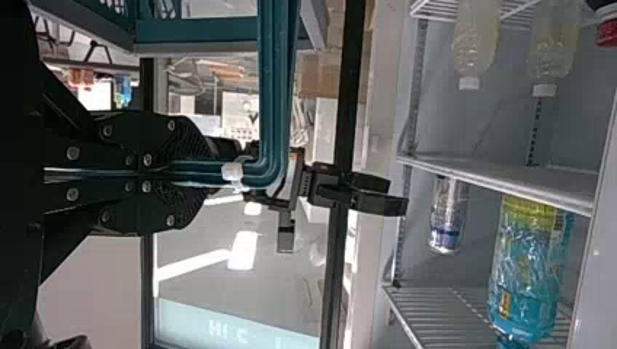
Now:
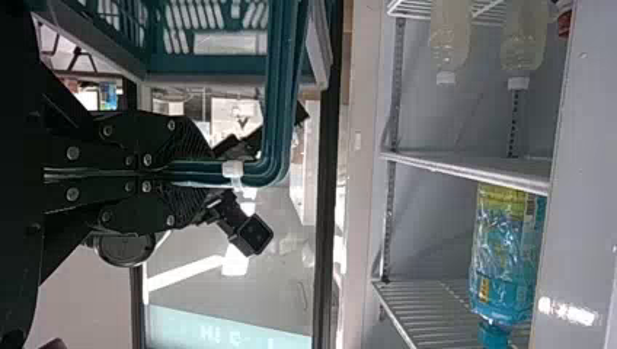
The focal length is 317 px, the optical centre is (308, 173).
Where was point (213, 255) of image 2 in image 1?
[219, 248]
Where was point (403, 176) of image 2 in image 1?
[420, 181]
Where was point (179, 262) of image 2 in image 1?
[189, 257]
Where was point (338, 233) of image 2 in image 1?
[350, 233]
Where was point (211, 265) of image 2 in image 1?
[218, 258]
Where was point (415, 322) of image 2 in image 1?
[427, 330]
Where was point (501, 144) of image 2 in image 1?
[521, 152]
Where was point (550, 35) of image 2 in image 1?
[582, 42]
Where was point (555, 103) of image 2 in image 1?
[581, 112]
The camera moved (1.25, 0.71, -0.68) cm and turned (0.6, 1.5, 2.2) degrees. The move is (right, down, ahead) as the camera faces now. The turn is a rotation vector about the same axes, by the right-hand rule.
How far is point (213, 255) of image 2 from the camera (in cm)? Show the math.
In image 1: (219, 248)
Lens distortion: small
Corrected for the turn = (219, 248) rotated by (-0.6, -1.5, -2.2) degrees = (213, 256)
Shift in y = 256 - 255 = 1 px, too small to triangulate
Depth by eye ≈ 77.5 cm
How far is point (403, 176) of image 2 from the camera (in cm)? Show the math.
In image 1: (420, 181)
Lens distortion: small
Corrected for the turn = (420, 181) rotated by (-0.6, -1.5, -2.2) degrees = (411, 180)
Shift in x = 411 - 403 = 8 px, too small to triangulate
Depth by eye ≈ 68.0 cm
